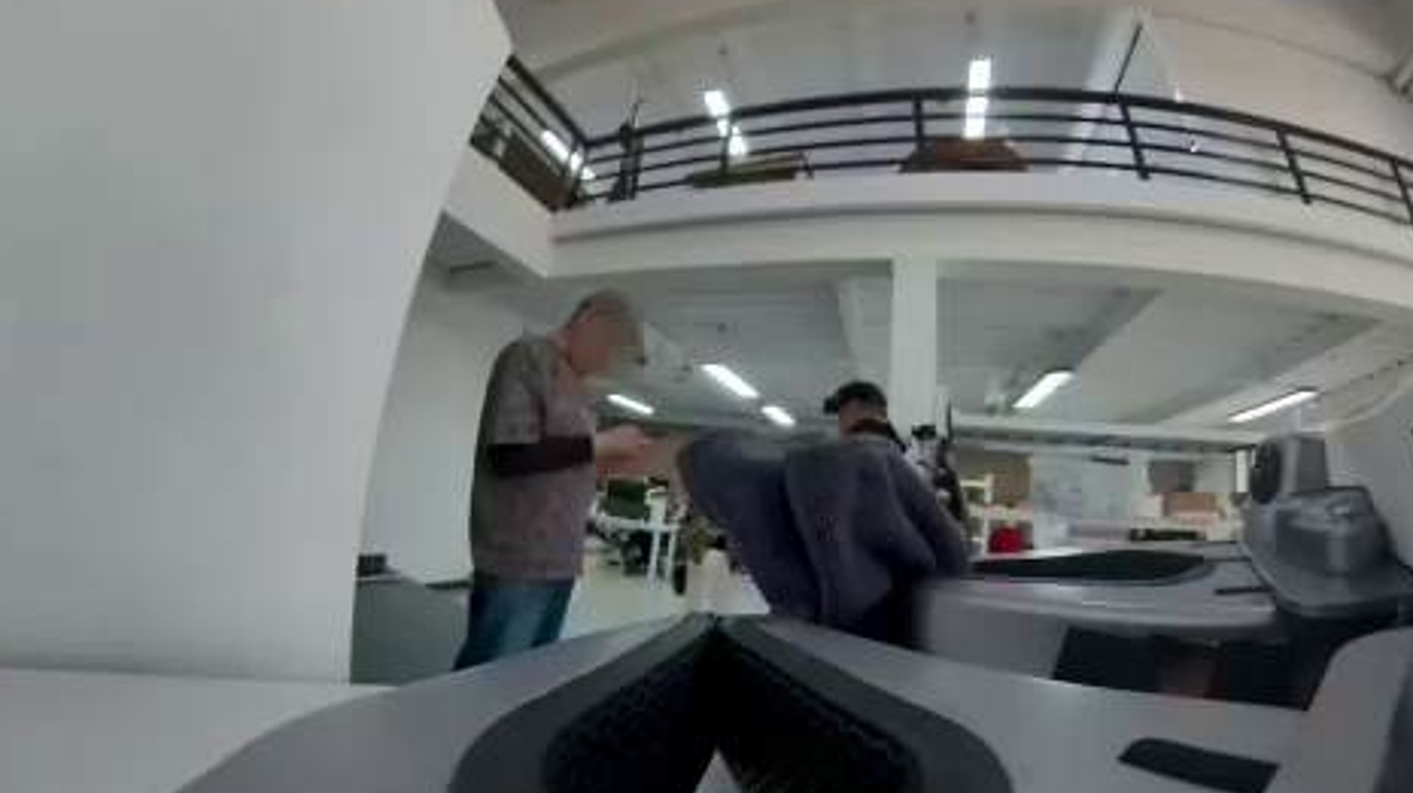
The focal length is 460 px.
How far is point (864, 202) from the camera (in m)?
2.22
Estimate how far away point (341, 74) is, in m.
0.54
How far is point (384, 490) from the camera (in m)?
3.21
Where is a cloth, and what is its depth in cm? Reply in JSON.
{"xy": [831, 527], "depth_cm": 11.2}
